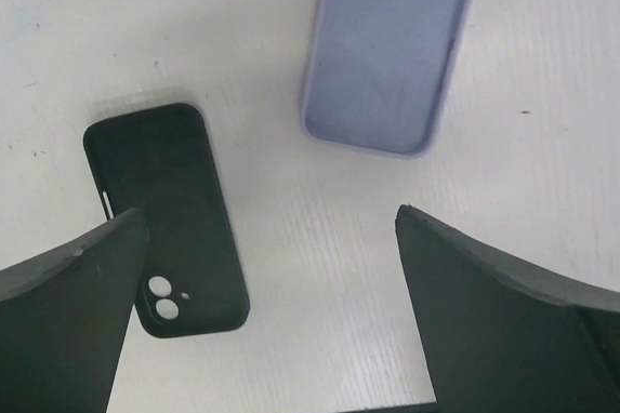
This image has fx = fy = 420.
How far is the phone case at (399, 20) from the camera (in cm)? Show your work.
Physical span ≈ 7.5 cm
Edge pixels: (320, 4), (459, 32)
Span in the image = √((459 - 320)² + (32 - 4)²) = 142 px
Distance from the camera = focal length · physical span / span in the image = 420 · 7.5 / 142 = 22.2 cm
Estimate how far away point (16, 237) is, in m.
0.291
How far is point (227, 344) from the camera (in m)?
0.290
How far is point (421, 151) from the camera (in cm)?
23.8
